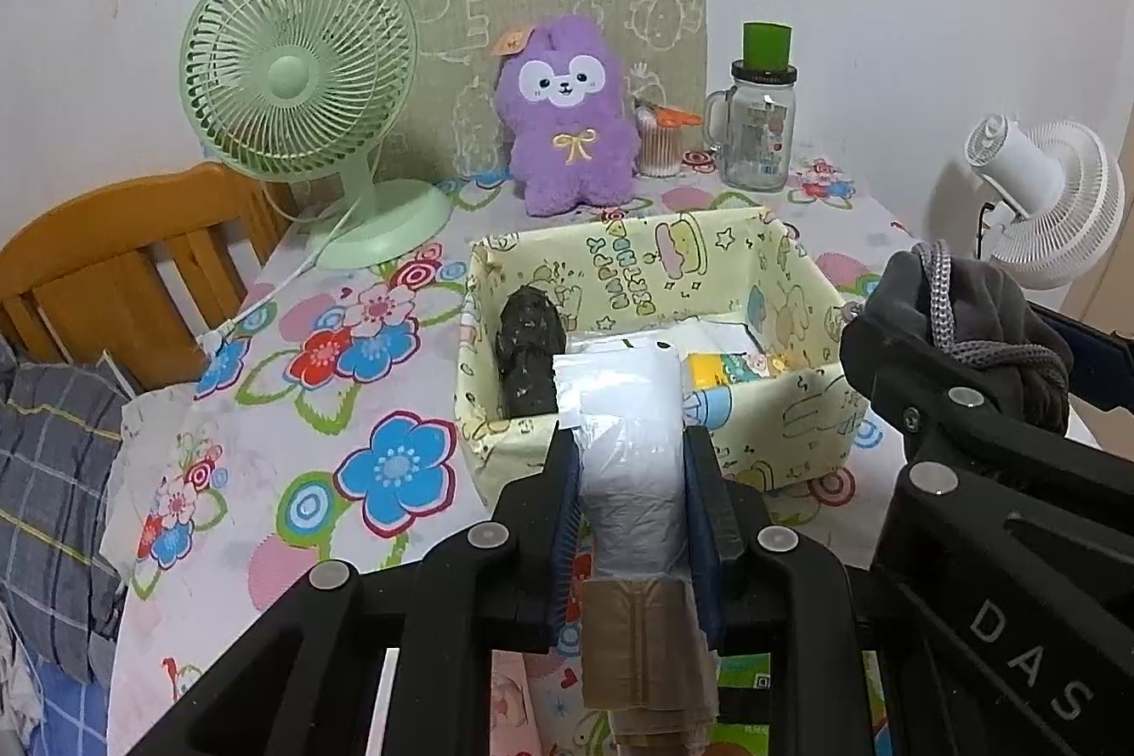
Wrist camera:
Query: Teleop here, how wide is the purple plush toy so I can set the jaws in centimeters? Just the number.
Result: 12.0
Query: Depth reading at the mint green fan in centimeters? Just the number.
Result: 31.0
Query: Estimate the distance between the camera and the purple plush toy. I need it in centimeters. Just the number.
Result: 50.5
